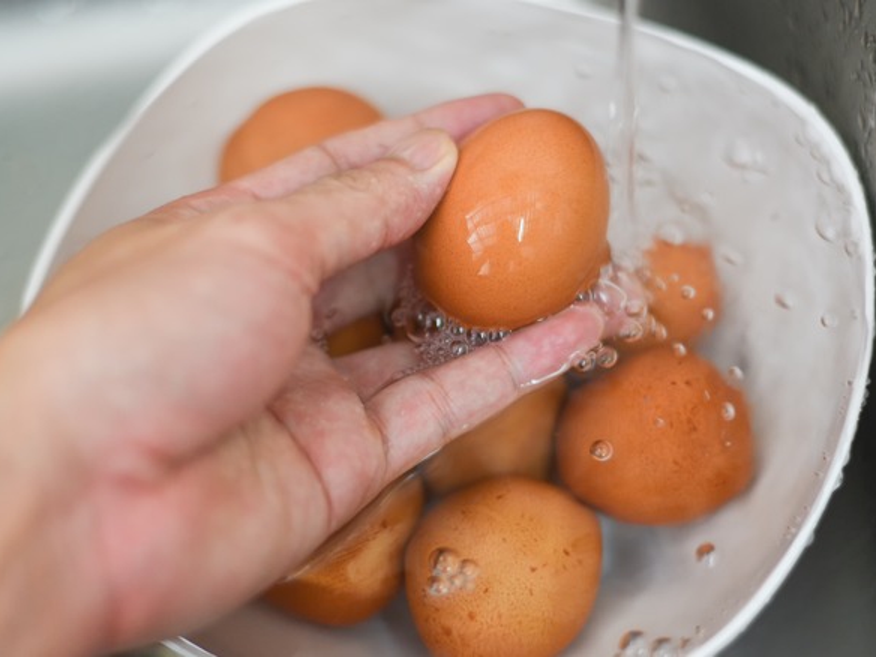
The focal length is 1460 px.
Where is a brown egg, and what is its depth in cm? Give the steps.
Position in the image: (516, 222)
Opposite edges: (462, 323), (572, 119)
Apparent size = √((572 − 462)² + (323 − 119)²) = 232 px
True size ≈ 5.4 cm
Depth = focal length × true size ÷ apparent size = 1460 × 5.4 ÷ 232 = 34.0 cm
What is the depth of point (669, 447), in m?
0.351
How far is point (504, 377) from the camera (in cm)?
36.2
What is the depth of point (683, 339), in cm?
38.4
